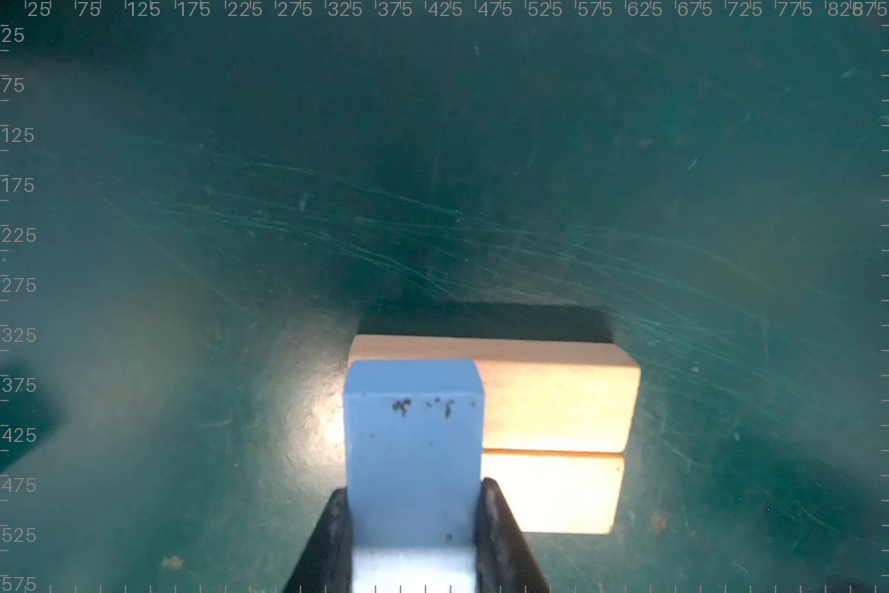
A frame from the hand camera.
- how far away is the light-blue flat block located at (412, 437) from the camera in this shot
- 8.0cm
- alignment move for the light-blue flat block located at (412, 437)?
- right: 0.2cm; up: 2.4cm
